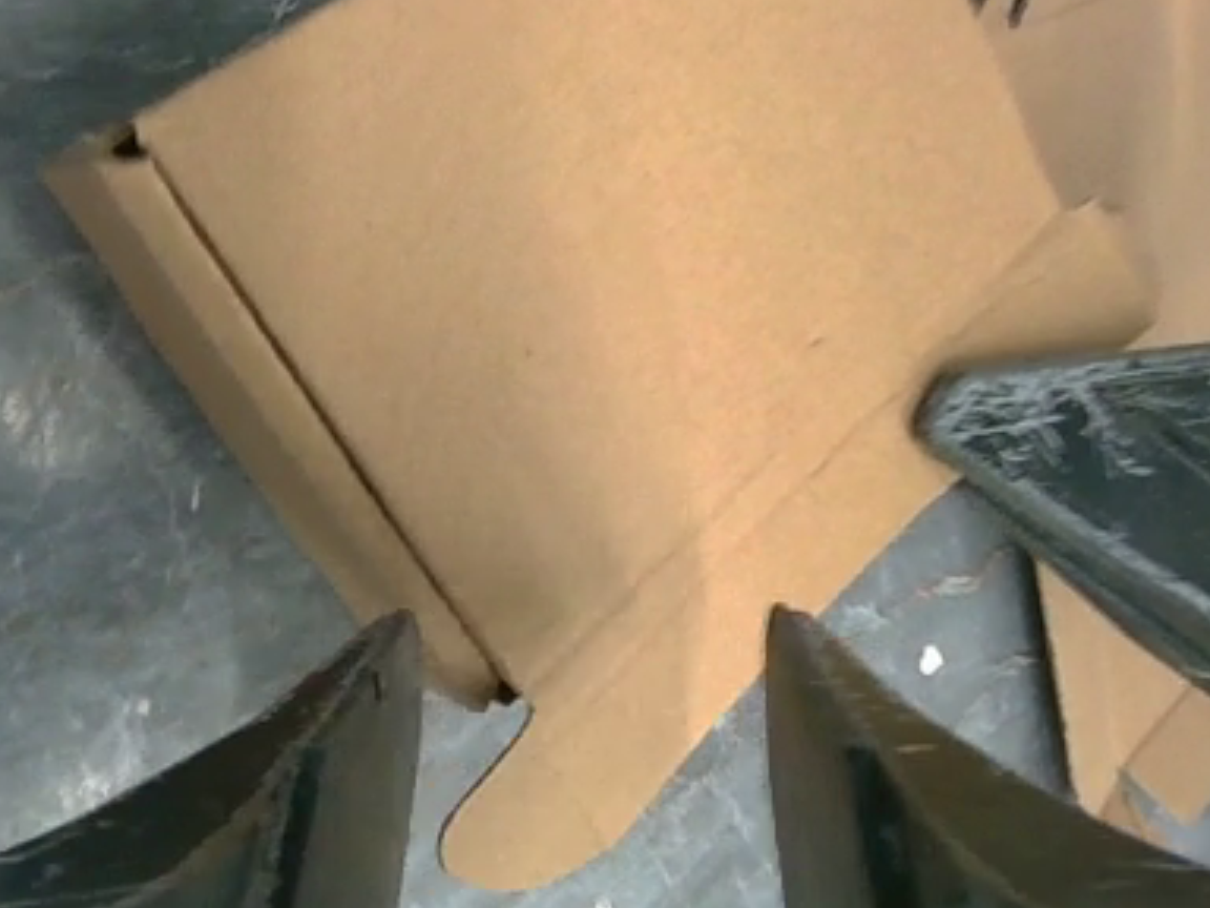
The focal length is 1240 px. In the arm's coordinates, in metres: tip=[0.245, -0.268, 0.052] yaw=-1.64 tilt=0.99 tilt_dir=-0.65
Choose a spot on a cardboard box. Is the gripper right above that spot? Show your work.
Cardboard box: pixel (562, 266)
Going straight down, the gripper lands at: (540, 638)
Error right in the picture ~ 0.003 m
Error up in the picture ~ 0.046 m
Picture right, in the arm's axes = (cos(yaw), sin(yaw)) = (cos(-1.64), sin(-1.64)) = (-0.069, -0.998)
Picture up, in the arm's axes = (-sin(yaw), cos(yaw)) = (0.998, -0.069)
Move = error right * picture right + error up * picture up = 0.003 * (-0.069, -0.998) + 0.046 * (0.998, -0.069) = (0.046, -0.006) m
Goal = tip + move = (0.245, -0.268) + (0.046, -0.006) = (0.291, -0.274) m
Length of the move = sqrt(0.046**2 + (-0.006)**2) = 0.046 m
Lined up (within 0.02 m)? 0.046 >= 0.02, so no
